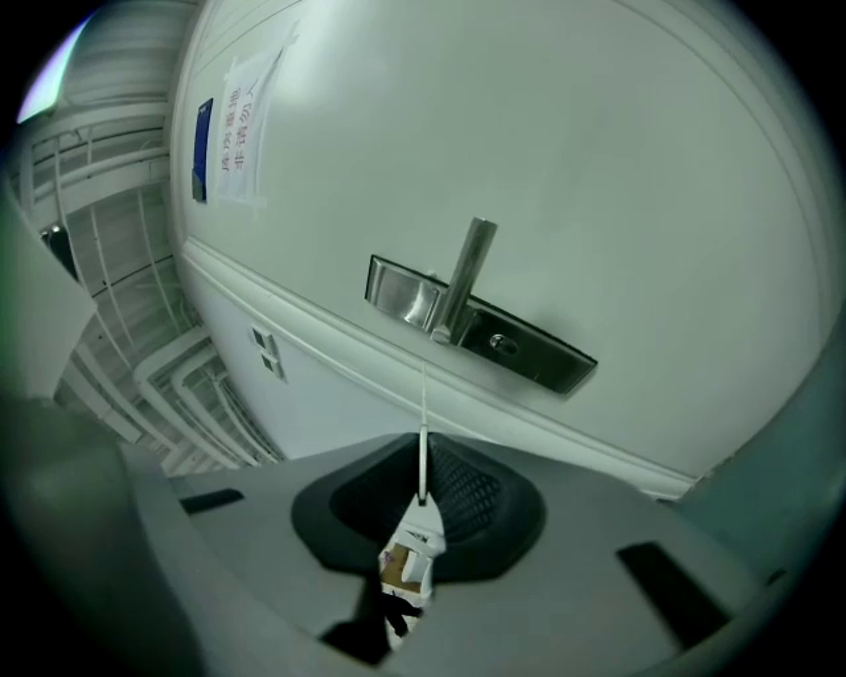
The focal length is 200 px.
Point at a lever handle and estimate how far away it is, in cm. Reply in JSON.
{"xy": [480, 236], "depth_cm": 14.0}
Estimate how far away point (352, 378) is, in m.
0.36
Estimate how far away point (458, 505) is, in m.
0.07
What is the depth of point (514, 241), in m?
0.18
